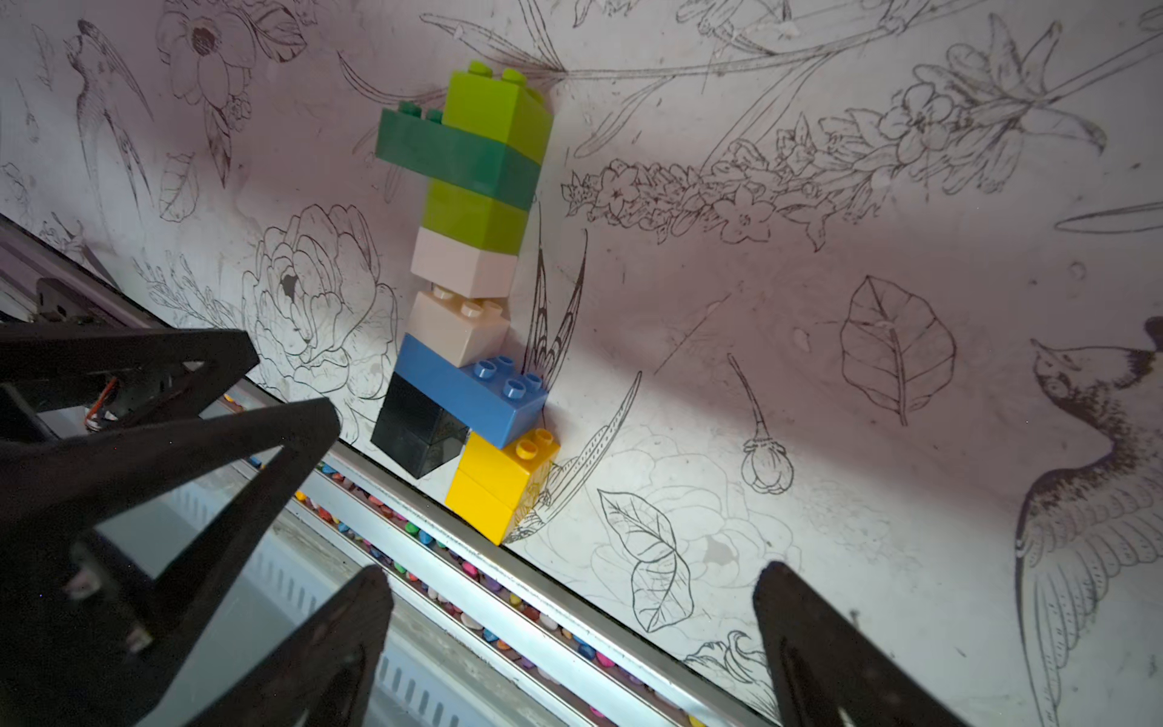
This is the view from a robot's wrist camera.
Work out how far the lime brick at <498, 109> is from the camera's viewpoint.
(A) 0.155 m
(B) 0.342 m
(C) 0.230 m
A
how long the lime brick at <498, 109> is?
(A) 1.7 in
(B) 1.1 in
A
